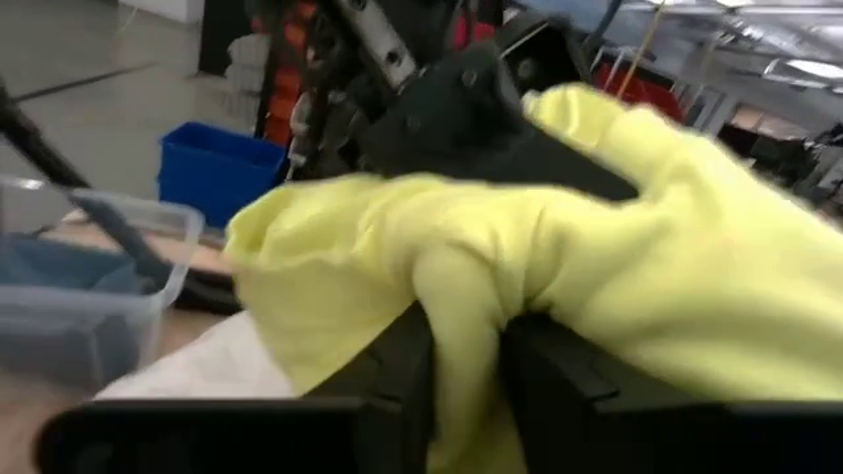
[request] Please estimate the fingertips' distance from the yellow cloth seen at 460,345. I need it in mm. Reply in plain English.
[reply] The gap between the jaw tips and the yellow cloth seen at 460,345 is about 26 millimeters.
